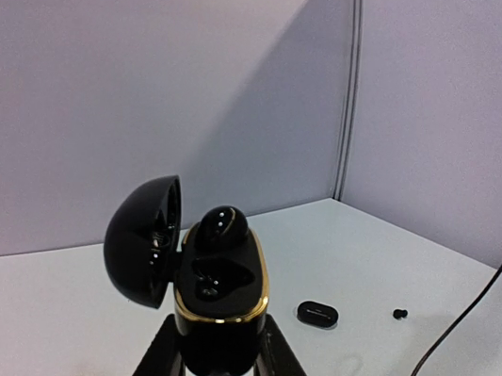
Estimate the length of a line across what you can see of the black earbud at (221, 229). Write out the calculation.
Physical span: about 1.4 cm
Edges: (197, 229), (248, 229)
Span in pixels = 248 - 197 = 51 px
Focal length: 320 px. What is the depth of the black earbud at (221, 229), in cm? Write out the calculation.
Depth = focal length * physical span / span in pixels = 320 * 1.4 / 51 = 8.8 cm
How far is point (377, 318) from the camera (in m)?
0.449
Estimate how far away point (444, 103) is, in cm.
71.8
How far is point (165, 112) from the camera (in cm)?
65.7
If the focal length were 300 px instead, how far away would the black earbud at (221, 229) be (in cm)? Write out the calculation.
Depth = focal length * physical span / span in pixels = 300 * 1.4 / 51 = 8.2 cm
